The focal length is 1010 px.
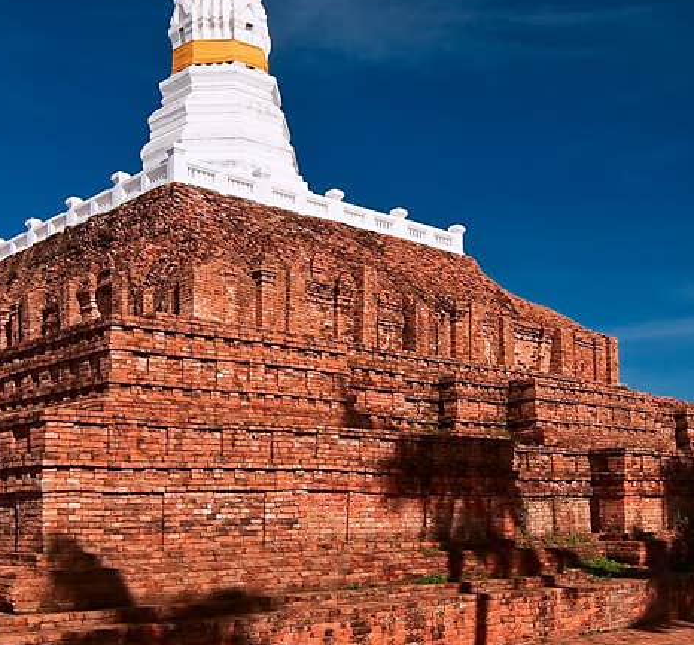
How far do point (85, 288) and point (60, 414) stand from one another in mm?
10120

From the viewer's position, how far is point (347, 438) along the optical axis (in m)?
14.7

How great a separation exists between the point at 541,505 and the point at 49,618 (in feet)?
33.2

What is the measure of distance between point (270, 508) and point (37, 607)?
3.85 m

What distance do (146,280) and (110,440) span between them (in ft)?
34.8

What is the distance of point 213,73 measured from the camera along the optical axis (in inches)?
1315

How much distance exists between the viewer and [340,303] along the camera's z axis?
21830 millimetres

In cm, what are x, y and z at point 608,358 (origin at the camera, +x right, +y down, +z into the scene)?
(689, 94, 2665)

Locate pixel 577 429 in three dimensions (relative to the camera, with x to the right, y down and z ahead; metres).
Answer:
(4.94, 2.30, 21.69)

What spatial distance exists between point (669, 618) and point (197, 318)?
895 cm

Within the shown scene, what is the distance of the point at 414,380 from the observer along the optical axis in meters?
19.7

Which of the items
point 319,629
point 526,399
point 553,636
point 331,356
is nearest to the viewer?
point 319,629

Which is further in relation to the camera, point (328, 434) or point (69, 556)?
point (328, 434)

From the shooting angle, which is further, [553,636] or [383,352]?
[383,352]

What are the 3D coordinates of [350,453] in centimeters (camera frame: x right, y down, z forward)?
(5, 191, 1468)

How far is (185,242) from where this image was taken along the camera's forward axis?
24569 millimetres

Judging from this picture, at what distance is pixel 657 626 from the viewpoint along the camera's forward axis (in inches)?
603

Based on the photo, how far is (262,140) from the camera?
32196 mm

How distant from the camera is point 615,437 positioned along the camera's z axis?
73.9ft

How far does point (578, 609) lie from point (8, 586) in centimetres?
800

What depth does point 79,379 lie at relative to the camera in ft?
51.6

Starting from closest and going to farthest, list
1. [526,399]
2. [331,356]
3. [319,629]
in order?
[319,629], [331,356], [526,399]

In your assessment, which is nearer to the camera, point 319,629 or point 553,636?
point 319,629
